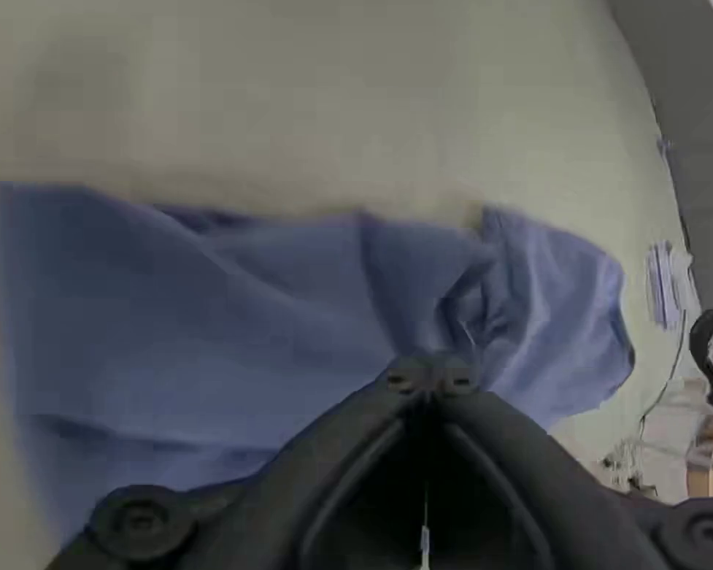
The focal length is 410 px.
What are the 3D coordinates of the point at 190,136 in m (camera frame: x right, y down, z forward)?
(-0.072, -0.058, 0.159)

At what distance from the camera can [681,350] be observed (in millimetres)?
659

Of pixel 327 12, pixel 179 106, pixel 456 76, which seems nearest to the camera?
pixel 179 106

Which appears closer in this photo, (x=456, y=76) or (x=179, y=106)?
(x=179, y=106)

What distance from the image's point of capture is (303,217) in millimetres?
190

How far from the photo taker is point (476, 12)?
1.073 ft

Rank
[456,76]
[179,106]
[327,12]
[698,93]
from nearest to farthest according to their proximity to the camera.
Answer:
1. [179,106]
2. [327,12]
3. [456,76]
4. [698,93]

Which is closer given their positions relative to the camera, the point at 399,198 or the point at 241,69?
the point at 241,69

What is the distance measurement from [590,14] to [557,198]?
0.646 metres

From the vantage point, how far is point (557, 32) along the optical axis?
48.0 centimetres

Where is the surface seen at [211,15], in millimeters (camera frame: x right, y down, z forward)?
(-76, -122, 163)

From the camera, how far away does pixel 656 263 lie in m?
0.614

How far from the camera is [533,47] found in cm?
40.5

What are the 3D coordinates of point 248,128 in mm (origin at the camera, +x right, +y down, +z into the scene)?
(-51, -69, 177)

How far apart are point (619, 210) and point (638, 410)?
0.995 feet

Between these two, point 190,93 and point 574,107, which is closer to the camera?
point 190,93

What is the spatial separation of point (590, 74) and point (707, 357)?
0.560 metres

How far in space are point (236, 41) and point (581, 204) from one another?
404 mm

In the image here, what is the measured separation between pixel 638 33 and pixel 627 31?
0.099 feet

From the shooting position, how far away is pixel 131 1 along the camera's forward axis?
13.8 cm

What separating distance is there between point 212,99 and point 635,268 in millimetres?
605

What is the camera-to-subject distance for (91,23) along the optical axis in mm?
128

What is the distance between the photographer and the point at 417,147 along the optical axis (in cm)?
25.0
